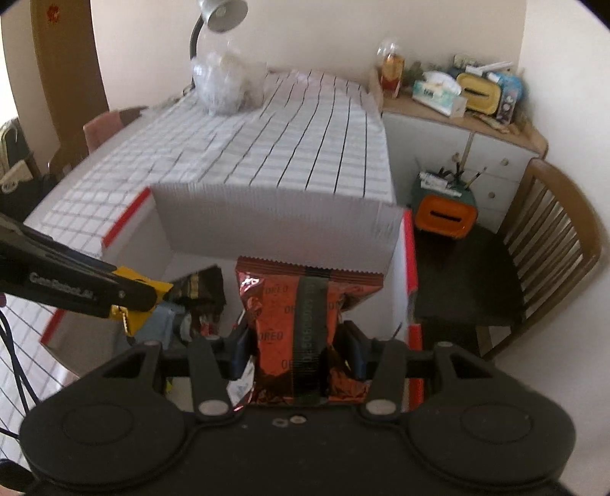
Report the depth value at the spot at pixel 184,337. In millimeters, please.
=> About 238 millimeters
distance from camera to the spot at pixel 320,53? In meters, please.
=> About 0.840 meters
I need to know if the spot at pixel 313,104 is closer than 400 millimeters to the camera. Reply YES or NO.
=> NO
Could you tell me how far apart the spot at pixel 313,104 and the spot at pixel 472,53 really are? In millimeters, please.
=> About 682 millimeters
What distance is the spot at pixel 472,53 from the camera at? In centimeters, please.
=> About 68.8 centimeters
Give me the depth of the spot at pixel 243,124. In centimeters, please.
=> About 60.7 centimeters
